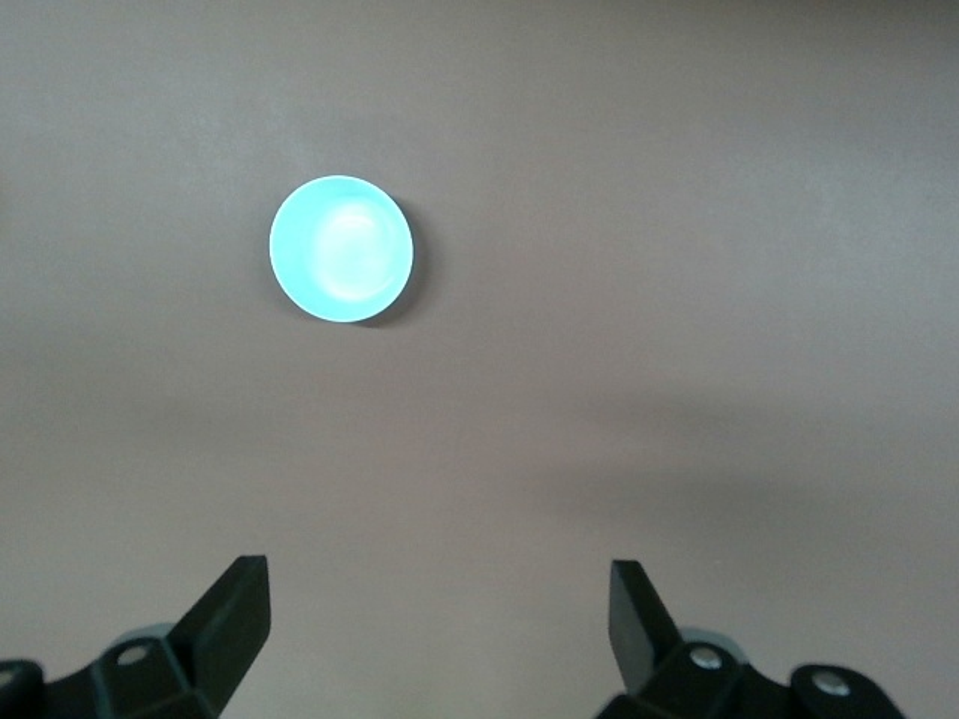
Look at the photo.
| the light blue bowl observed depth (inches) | 20.3 |
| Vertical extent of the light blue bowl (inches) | 1.2 |
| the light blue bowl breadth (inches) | 4.7 |
